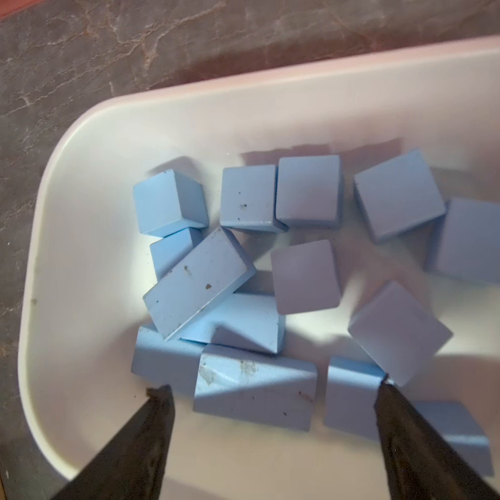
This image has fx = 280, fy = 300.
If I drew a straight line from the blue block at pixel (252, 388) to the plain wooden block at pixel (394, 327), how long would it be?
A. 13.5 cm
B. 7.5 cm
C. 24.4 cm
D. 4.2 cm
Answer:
B
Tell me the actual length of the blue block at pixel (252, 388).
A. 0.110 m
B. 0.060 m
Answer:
B
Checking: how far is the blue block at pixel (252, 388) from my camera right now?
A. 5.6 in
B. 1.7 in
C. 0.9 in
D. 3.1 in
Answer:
A
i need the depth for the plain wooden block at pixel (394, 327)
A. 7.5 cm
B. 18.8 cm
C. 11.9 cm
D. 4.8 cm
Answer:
C
